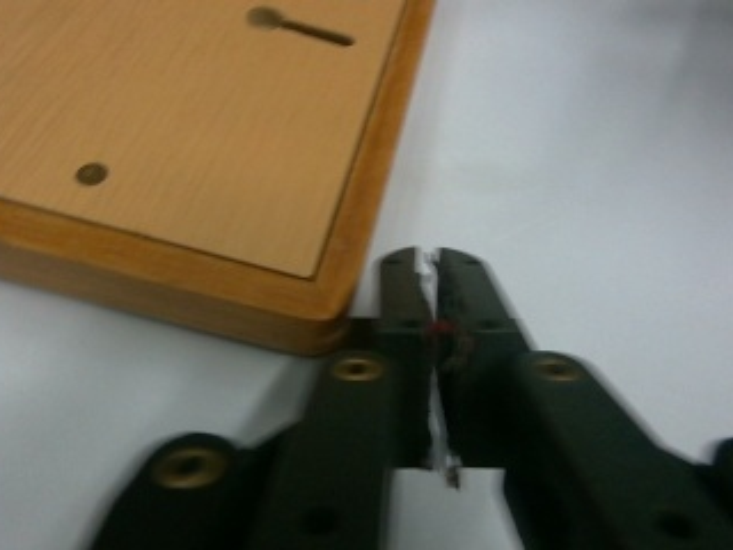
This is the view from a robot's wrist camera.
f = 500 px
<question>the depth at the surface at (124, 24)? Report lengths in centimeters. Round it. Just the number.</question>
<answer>13</answer>
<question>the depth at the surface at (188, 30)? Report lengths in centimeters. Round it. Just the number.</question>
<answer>13</answer>
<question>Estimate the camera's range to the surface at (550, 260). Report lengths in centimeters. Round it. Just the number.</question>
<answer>14</answer>
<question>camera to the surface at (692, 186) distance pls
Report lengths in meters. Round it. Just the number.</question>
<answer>0.16</answer>
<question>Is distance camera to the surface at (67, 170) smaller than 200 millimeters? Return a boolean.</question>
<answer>True</answer>
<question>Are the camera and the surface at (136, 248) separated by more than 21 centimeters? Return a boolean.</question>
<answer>False</answer>
